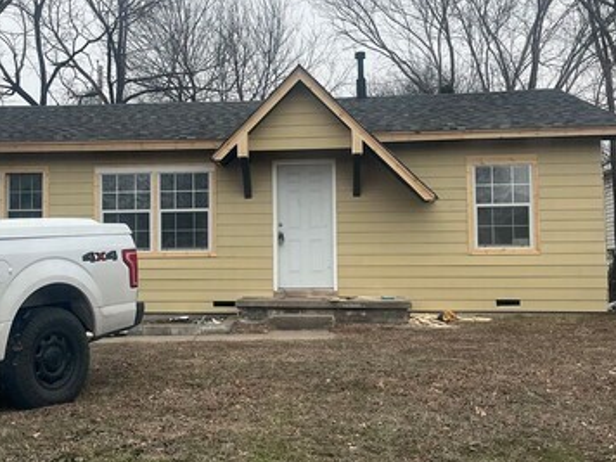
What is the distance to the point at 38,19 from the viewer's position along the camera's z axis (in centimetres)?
2201

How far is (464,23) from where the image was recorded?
24.8 m

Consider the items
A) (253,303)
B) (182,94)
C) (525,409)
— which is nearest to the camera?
(525,409)

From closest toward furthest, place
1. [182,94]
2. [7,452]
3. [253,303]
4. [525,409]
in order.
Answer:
[7,452] < [525,409] < [253,303] < [182,94]

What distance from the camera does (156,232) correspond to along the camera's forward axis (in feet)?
42.9

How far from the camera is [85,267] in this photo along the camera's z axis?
235 inches

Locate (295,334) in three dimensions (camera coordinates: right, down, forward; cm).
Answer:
(-19, 142, 1049)

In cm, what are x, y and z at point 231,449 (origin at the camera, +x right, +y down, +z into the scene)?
(-48, 135, 472)

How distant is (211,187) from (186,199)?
515mm

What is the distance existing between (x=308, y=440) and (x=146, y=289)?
27.8 feet

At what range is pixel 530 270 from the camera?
42.8 feet

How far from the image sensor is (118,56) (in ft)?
85.7

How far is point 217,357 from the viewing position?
8.31m

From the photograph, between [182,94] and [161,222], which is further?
[182,94]

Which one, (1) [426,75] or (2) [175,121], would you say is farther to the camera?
(1) [426,75]

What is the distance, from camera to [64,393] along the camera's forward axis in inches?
229

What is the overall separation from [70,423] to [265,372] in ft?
8.04

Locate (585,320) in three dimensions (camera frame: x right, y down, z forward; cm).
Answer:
(423, 138, 1226)

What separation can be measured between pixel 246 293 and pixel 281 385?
625 cm

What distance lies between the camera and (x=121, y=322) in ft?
20.7

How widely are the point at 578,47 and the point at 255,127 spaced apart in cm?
1387

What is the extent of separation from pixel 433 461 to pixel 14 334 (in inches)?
122
